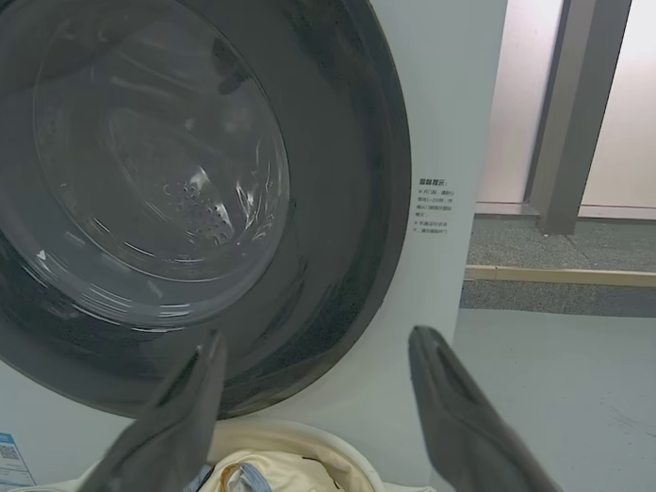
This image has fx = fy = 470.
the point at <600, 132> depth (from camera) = 127.7 centimeters
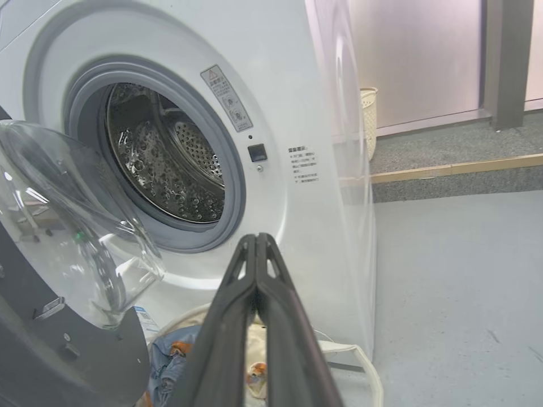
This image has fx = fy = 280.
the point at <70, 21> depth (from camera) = 33.0 centimeters
